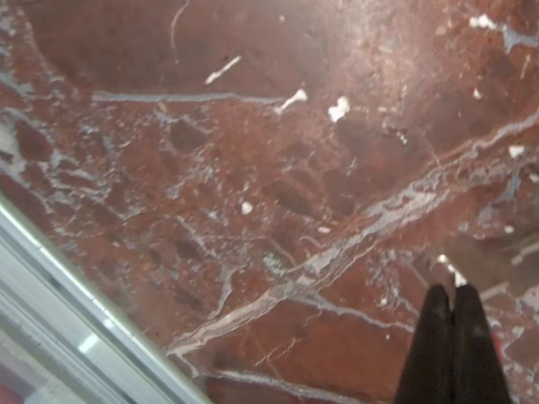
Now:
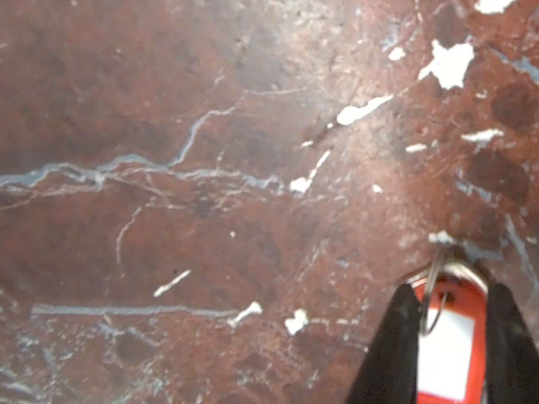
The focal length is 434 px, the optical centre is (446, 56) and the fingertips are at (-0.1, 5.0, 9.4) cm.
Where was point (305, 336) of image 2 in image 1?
[346, 124]
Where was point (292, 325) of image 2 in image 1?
[334, 112]
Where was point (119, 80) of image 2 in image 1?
out of view
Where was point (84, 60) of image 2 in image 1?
out of view
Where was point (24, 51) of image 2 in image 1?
out of view
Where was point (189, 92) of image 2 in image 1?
out of view
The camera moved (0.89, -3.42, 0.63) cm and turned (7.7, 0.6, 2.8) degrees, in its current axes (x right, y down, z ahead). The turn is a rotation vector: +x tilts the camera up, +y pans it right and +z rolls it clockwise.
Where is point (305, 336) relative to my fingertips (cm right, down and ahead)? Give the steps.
In image 1: (346, 124)
Lens distortion: small, but non-square pixels can throw off triangulation
Depth ≈ 11.8 cm
Right of the camera ≈ -3.8 cm
Down from the camera ≈ 7.2 cm
From the fingertips = (right, down, depth) - fingertips = (-3.8, 7.2, 11.8) - (-0.1, 5.0, 9.4) = (-3.7, 2.2, 2.4) cm
Would the fingertips close on that exact spot? no
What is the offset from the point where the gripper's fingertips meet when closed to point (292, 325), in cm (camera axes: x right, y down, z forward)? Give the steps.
In image 1: (334, 112)
Lens distortion: small, but non-square pixels can throw off triangulation
Depth ≈ 11.7 cm
Right of the camera ≈ -4.2 cm
Down from the camera ≈ 6.8 cm
From the fingertips = (right, down, depth) - fingertips = (-4.2, 6.8, 11.7) - (-0.1, 5.0, 9.4) = (-4.1, 1.8, 2.3) cm
Would the fingertips close on that exact spot? no
